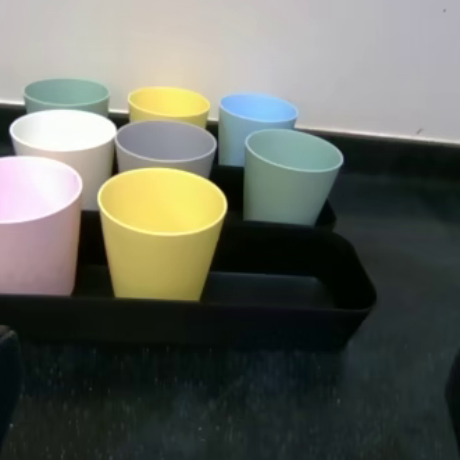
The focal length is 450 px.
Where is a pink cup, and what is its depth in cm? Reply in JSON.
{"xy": [13, 196], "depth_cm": 28.3}
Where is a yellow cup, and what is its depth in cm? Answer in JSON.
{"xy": [163, 204], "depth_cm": 29.2}
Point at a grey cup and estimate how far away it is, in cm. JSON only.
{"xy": [157, 143], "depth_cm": 36.1}
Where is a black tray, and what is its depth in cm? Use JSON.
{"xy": [291, 292], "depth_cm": 33.9}
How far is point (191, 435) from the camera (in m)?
0.24
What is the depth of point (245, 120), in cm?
38.4
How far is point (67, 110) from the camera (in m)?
0.35
